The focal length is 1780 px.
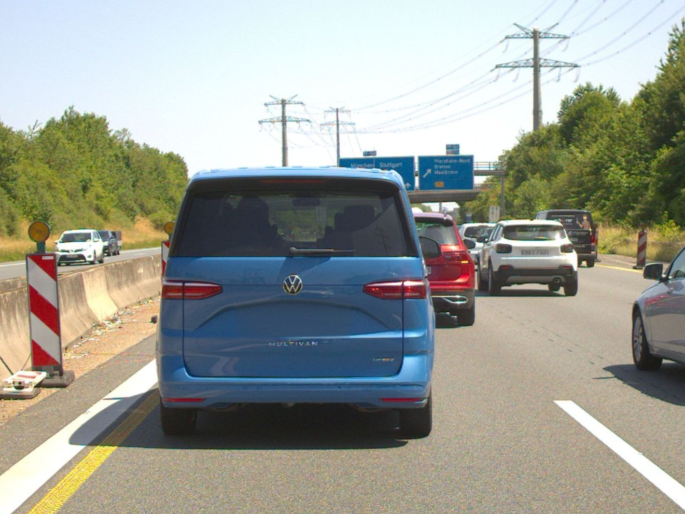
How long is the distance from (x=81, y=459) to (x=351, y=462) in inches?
68.0

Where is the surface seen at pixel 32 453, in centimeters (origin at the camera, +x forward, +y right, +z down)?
(1144, -199, 125)

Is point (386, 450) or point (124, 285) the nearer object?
point (386, 450)

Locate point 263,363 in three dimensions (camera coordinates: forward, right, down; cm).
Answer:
(1153, -51, 69)

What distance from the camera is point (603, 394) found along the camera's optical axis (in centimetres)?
1527

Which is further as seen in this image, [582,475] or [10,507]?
[582,475]

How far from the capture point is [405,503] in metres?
9.48

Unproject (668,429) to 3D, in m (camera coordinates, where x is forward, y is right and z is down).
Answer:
(12.83, 2.35, 1.24)

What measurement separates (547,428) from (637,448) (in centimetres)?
127

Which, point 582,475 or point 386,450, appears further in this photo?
point 386,450

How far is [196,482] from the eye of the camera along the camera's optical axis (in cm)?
1021

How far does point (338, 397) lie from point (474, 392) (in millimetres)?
4312

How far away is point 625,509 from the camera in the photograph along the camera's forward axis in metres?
9.40

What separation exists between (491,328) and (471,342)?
10.4ft

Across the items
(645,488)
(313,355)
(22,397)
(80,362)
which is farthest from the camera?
(80,362)

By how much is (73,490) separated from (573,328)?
15.5 meters

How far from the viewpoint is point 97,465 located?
1097cm

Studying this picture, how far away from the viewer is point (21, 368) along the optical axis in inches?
637

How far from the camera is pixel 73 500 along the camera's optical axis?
31.6 ft

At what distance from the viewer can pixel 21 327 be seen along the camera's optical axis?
55.6ft

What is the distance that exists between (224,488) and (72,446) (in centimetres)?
214

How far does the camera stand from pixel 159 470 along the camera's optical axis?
35.2ft

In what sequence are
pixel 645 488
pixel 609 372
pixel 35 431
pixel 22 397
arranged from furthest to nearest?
pixel 609 372 → pixel 22 397 → pixel 35 431 → pixel 645 488
